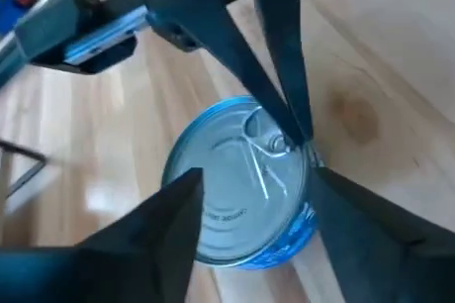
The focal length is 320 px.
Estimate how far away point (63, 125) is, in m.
0.35
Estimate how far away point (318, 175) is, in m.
0.10
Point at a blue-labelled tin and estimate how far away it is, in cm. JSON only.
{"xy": [257, 215], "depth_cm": 14.1}
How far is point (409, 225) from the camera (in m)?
0.07
